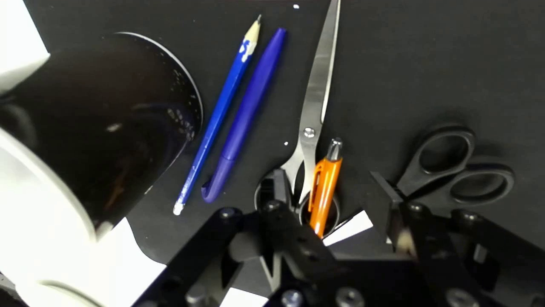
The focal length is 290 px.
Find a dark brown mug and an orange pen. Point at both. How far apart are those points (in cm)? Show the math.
Dark brown mug: pixel (128, 94), depth ≈ 14.0 cm
Orange pen: pixel (325, 193), depth ≈ 18.1 cm
Difference across the image ≈ 11.6 cm
Depth difference = 18.1 − 14.0 = 4.1 cm
Total distance = √(difference across the image² + depth difference²) = √(11.6² + 4.1²) = 12.3 cm
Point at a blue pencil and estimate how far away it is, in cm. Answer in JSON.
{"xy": [217, 115], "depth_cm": 18.0}
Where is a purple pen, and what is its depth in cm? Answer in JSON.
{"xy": [249, 111], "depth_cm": 17.1}
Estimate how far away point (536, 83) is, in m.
0.13
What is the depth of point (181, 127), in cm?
17.0
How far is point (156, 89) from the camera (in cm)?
15.4
